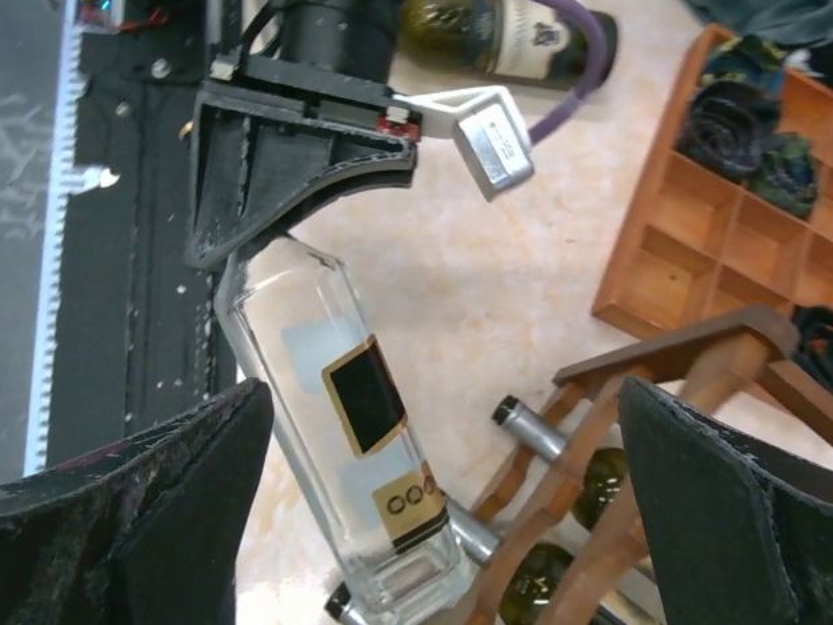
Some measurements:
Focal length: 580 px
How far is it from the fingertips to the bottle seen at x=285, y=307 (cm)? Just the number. 15.3
